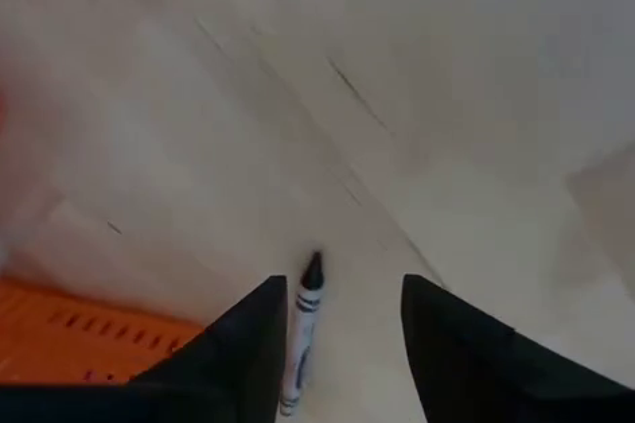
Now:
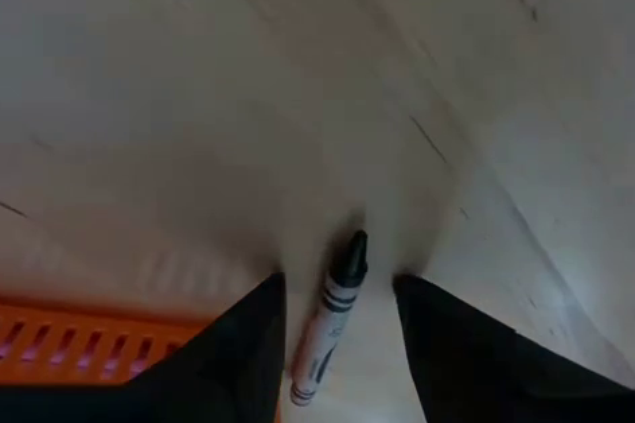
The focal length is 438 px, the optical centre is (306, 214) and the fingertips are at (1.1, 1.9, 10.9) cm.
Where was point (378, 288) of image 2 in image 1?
[336, 292]
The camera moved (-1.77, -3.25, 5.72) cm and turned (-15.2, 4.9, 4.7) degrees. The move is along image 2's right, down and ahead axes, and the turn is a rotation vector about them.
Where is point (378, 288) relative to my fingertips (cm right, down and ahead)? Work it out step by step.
Same point in image 1: (336, 292)
Lens distortion: small
With the camera's turn undone = (336, 292) rotated by (15.2, -4.9, -4.7) degrees = (300, 174)
Shift in y = 174 - 288 = -114 px
Pixels from centre = 174 - 214 = -40 px
Depth = (focal length * move down - pixels from centre * move ahead) / shift = (438 * (-3.25) - (-40) * 5.72) / (-114) = (-1423.5 - (-228.8)) / (-114) = -1194.7 / (-114) = 10.5 cm
Right of the camera = (x - centre x) * depth / focal length = (378 - 306) * 10.5 / 438 = 1.7 cm
Down from the camera = (y - centre y) * depth / focal length = (288 - 214) * 10.5 / 438 = 1.8 cm
From the fingertips = (right, down, depth) - fingertips = (1.7, 1.8, 10.5) - (1.1, 1.9, 10.9) = (0.6, -0.1, -0.4) cm
Is that point where the fingertips would close? yes
